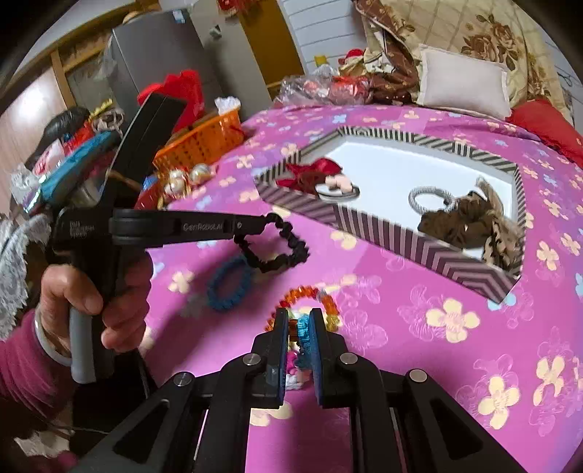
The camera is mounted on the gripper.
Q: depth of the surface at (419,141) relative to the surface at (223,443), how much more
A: roughly 24.0 cm
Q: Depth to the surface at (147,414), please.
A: roughly 4.6 cm
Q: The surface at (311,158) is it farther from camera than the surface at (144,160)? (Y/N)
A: Y
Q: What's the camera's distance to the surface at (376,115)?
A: roughly 50.3 cm
